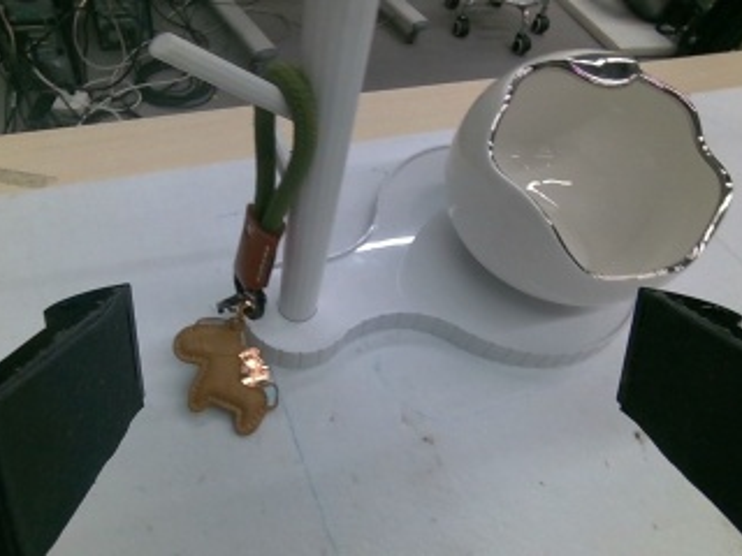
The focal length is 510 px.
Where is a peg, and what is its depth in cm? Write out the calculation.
Position in the image: (212, 70)
Endpoints: (152, 40), (286, 107)
Apparent span = sqrt((286 - 152)^2 + (107 - 40)^2) = 150 px
Real span ≈ 4.2 cm
Distance = focal length * real span / apparent span = 510 * 4.2 / 150 = 14.3 cm
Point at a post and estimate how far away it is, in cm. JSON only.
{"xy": [332, 140], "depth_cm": 16.6}
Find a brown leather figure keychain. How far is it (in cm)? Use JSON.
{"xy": [223, 374], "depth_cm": 23.6}
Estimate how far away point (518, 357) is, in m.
0.27
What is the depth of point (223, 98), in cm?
142.4
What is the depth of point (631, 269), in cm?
27.5
